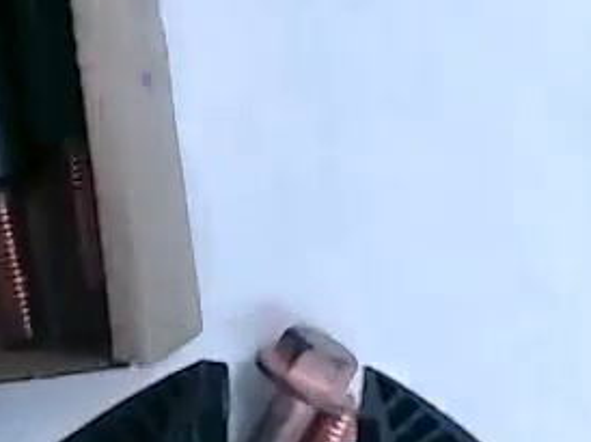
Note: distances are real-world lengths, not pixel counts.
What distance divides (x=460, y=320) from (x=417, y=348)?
0.033 ft

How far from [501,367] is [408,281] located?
25mm

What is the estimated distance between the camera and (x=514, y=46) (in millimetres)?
189

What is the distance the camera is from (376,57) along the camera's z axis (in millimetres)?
191

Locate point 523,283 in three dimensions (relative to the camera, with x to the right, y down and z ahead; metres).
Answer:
(0.044, 0.012, 0.190)

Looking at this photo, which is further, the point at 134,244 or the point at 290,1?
the point at 290,1

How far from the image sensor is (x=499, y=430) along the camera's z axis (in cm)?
19.1

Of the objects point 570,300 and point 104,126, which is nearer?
point 104,126

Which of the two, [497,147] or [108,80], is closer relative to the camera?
[108,80]

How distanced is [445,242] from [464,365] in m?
0.03

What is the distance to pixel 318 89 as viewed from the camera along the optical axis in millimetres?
192

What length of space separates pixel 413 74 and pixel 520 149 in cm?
2.6

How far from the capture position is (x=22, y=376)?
0.505 ft

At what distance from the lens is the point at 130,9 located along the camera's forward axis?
15.7 cm

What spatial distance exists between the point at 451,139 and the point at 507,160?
0.01 meters

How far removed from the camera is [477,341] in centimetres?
19.1

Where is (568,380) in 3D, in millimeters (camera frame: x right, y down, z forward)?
(53, 31, 190)

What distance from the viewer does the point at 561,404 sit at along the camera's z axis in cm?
19.0

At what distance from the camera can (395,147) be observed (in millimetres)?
191

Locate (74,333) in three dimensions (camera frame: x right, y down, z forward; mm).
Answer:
(-43, 22, 190)
